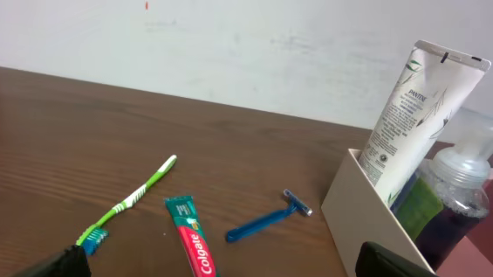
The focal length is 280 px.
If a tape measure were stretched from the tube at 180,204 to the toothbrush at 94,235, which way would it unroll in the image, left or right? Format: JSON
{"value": "left"}
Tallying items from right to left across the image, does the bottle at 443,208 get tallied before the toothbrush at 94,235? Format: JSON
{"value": "yes"}
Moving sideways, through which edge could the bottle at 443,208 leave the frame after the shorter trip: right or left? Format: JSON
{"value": "right"}
